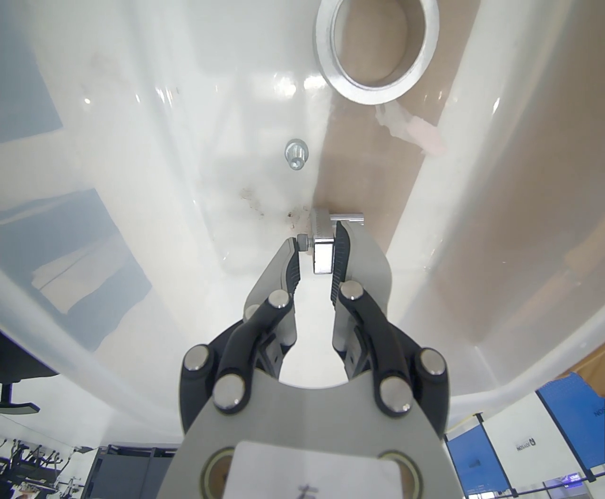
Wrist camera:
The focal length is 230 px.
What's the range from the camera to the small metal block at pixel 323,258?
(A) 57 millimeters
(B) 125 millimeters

B

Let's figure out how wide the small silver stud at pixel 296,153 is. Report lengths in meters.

0.013 meters

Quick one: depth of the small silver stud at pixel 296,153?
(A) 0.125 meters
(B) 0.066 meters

A

